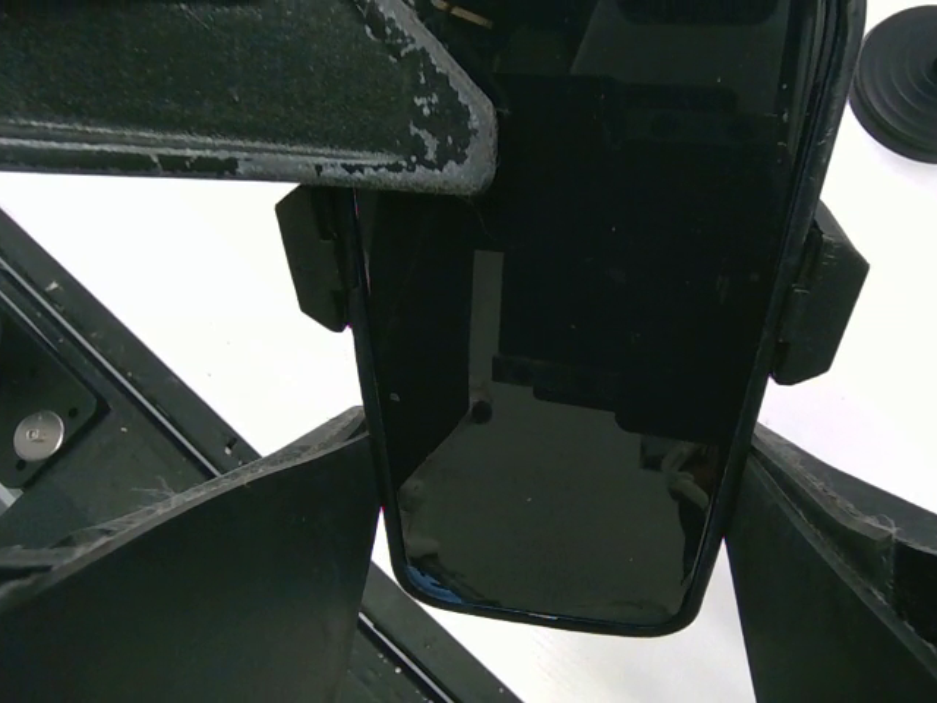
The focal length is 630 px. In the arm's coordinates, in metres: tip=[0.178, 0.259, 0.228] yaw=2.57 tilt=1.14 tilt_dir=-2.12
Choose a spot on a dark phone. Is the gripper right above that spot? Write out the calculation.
Dark phone: at (573, 293)
Spot straight below the gripper: (551, 426)
Error right in the image ≈ 0.006 m
Error up in the image ≈ 0.012 m
Image right, in the arm's axes = (cos(yaw), sin(yaw)) = (cos(2.57), sin(2.57)) = (-0.841, 0.541)
Image up, in the arm's axes = (-sin(yaw), cos(yaw)) = (-0.541, -0.841)
Move = error right * image right + error up * image up = 0.006 * (-0.841, 0.541) + 0.012 * (-0.541, -0.841) = (-0.012, -0.007) m
Target = tip + move = (0.178, 0.259) + (-0.012, -0.007) = (0.166, 0.252) m
Distance to move = sqrt((-0.012)^2 + (-0.007)^2) = 0.014 m
Lined up (within 0.02 m)? 0.014 < 0.02, so yes
